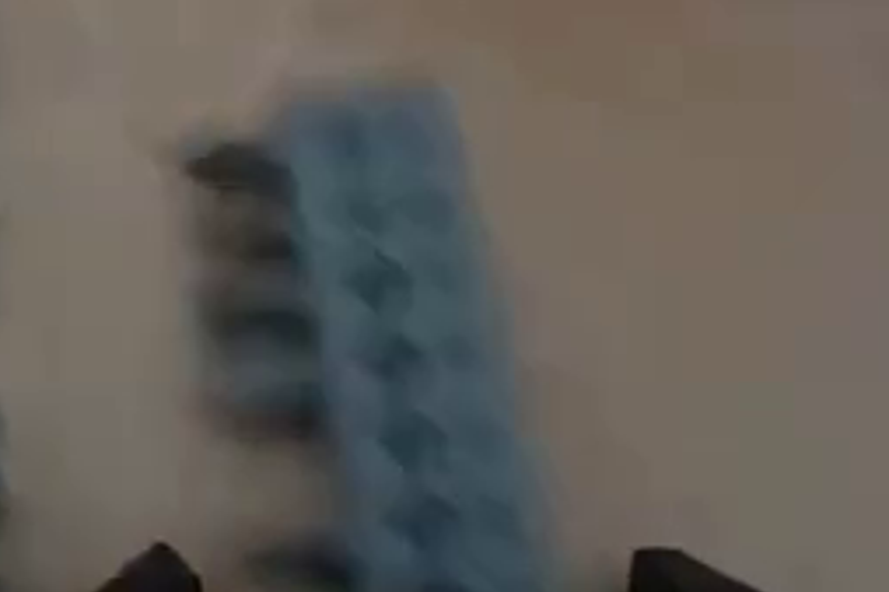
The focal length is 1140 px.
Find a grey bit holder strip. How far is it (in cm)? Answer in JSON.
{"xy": [348, 320], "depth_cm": 10.9}
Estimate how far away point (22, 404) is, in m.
0.11
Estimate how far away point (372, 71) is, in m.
0.12
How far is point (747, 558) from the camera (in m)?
0.11
